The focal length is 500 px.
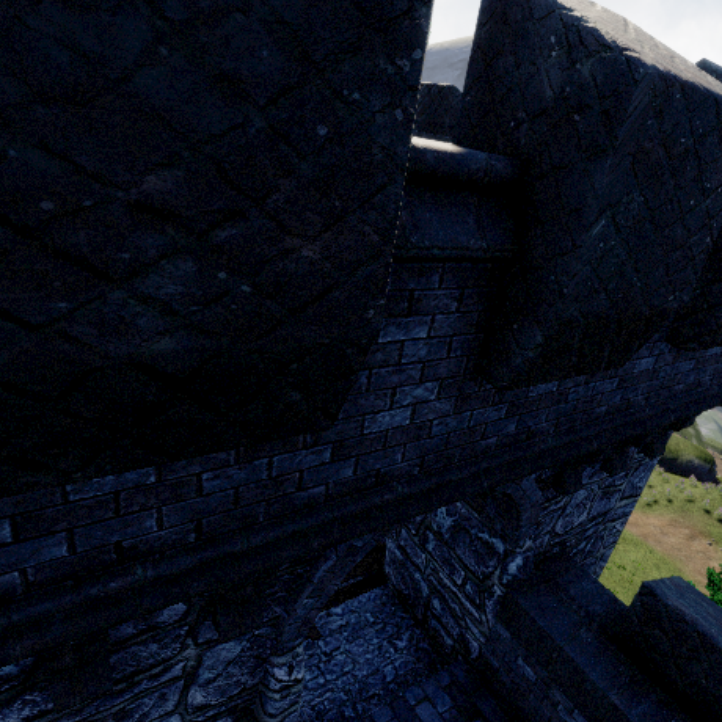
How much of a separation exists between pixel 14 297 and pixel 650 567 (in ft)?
110

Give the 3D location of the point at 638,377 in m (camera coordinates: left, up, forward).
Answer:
(-2.67, -0.16, 4.64)

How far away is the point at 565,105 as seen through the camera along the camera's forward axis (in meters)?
2.53

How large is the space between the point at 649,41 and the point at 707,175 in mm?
882

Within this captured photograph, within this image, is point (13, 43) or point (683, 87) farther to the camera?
point (683, 87)

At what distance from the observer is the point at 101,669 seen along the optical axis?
10.5 feet

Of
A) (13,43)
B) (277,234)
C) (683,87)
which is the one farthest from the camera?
(683,87)

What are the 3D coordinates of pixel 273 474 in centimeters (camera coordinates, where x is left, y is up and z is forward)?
(47, -63, 277)

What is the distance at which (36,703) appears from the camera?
10.7ft

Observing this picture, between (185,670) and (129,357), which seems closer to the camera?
(129,357)

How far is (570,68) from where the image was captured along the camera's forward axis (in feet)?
8.16

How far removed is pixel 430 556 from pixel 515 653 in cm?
174

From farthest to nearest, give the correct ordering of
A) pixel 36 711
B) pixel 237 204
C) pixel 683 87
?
1. pixel 36 711
2. pixel 683 87
3. pixel 237 204

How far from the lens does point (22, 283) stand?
1336 mm

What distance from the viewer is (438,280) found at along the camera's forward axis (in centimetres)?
277

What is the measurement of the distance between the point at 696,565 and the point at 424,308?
3408 centimetres

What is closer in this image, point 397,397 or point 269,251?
point 269,251

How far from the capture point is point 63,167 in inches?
50.2

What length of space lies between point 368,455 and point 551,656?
14.5 ft

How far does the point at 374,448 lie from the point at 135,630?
2050 millimetres

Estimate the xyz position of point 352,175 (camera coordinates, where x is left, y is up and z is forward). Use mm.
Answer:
(20, 600, 1662)

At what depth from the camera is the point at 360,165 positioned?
166 centimetres

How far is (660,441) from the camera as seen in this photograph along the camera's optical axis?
6.72 m
